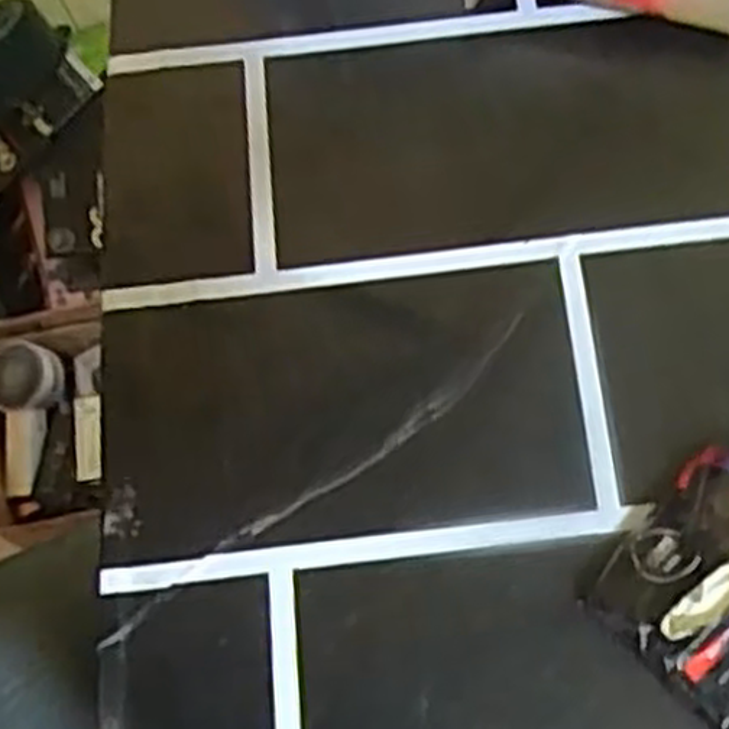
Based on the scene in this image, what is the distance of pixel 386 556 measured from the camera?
0.250 m

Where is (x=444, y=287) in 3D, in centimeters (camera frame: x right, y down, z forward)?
(2.0, -1.9, 27.4)

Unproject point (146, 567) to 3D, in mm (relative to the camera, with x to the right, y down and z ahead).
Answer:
(-48, 46, 254)

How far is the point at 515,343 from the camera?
266 mm

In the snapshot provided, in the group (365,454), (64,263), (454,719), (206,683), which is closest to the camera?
(454,719)

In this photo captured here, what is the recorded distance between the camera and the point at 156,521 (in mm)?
257

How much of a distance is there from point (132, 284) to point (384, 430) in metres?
0.074

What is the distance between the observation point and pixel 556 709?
0.231 meters

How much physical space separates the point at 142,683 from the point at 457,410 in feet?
0.597

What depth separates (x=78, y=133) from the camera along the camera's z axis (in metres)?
1.038

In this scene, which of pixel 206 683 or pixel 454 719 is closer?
pixel 454 719

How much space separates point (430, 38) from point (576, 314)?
0.091 metres

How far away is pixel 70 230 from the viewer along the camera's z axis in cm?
101.5

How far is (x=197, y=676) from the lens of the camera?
0.383 meters

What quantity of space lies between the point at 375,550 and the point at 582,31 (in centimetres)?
15.2

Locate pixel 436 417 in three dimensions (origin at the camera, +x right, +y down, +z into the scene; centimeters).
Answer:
(1.7, 1.2, 26.0)

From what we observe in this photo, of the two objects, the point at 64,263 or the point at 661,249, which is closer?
the point at 661,249

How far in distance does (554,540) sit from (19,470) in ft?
2.648

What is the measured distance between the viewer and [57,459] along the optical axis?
975 mm

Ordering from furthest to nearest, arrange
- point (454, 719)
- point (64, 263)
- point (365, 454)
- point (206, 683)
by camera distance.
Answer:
point (64, 263) → point (206, 683) → point (365, 454) → point (454, 719)

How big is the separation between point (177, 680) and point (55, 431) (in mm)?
636

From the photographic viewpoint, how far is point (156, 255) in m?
0.284
